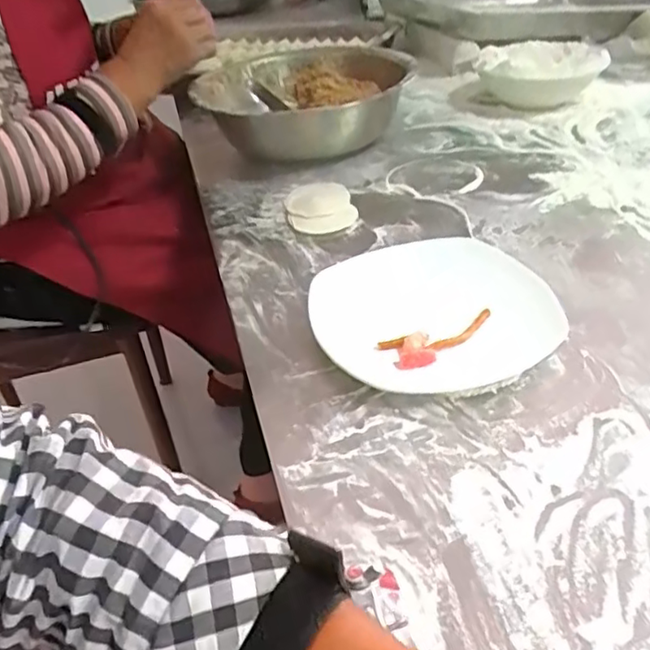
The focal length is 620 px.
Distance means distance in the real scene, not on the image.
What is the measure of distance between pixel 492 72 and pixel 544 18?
26.3 centimetres

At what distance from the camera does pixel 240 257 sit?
23.81 inches

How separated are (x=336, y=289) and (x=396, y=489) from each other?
0.189m

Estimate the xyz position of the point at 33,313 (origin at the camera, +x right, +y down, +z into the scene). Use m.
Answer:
(-0.379, -0.015, 0.811)

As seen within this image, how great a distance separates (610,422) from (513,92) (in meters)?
0.587

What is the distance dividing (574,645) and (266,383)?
0.842 feet

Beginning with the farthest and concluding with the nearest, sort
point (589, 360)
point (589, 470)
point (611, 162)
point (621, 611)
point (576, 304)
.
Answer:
point (611, 162) > point (576, 304) > point (589, 360) > point (589, 470) > point (621, 611)

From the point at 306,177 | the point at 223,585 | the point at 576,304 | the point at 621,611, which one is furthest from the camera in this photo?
the point at 306,177

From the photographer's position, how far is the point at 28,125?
0.612 m

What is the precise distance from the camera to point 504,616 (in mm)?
305

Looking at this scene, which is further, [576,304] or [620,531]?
[576,304]

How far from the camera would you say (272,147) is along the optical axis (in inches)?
30.94

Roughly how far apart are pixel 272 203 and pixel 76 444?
486mm

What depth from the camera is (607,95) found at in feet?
2.841

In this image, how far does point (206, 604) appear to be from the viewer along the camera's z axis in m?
0.208

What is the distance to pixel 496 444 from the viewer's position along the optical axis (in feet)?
1.284

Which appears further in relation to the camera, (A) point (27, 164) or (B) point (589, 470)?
(A) point (27, 164)

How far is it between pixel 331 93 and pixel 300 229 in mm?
275

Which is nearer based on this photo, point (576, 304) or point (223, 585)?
point (223, 585)

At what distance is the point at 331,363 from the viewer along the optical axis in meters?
0.465

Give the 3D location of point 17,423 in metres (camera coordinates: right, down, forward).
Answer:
(-0.117, 0.038, 0.237)

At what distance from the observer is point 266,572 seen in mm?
215

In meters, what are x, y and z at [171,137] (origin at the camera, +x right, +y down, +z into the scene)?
(-0.240, -0.294, 0.978)
